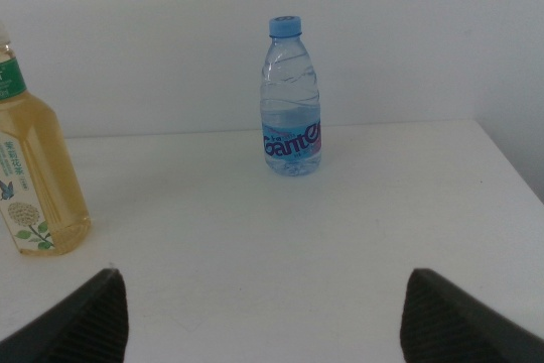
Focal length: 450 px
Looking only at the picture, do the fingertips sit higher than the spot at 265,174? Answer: nope
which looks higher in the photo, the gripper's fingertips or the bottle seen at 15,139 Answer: the bottle seen at 15,139
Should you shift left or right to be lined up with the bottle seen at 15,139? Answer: left
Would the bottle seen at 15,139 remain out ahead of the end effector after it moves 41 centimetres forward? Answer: nope
